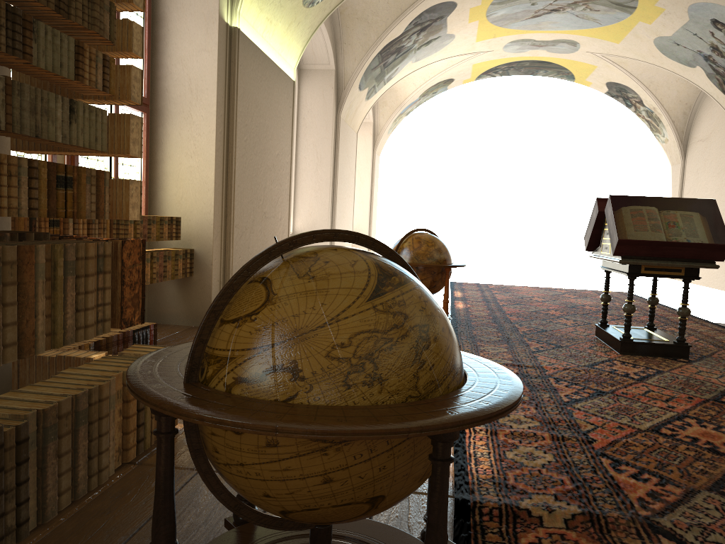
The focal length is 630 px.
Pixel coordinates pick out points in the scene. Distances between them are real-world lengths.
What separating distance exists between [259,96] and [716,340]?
301 inches

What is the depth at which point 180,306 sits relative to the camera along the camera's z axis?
835cm

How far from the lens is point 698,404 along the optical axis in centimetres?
553

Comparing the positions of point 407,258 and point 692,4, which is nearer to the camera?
point 407,258

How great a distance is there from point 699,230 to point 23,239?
6.96 m

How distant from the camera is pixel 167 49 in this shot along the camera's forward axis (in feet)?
26.5

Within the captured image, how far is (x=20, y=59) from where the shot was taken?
3.04 metres

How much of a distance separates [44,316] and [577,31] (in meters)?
18.9

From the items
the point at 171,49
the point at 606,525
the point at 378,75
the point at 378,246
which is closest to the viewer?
the point at 378,246

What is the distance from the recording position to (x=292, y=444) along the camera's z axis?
1.68 metres

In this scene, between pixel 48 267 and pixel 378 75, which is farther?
pixel 378 75

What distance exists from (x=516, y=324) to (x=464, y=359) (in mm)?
7677

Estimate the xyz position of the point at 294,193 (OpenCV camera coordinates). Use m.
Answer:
(-1.74, -2.33, 15.96)

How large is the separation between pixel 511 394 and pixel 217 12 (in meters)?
7.50

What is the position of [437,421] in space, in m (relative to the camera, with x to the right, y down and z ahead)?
(0.19, 0.34, 1.58)

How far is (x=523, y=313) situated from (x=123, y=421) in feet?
28.3

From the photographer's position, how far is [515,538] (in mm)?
2959

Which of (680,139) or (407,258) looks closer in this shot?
(407,258)

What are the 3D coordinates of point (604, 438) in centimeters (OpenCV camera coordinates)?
(172, 109, 444)

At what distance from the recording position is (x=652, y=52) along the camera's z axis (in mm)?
18340

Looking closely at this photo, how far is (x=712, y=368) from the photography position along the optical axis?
7.10 metres

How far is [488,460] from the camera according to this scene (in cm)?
394

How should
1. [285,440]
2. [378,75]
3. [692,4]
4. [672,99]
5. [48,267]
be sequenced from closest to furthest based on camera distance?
[285,440] < [48,267] < [692,4] < [378,75] < [672,99]
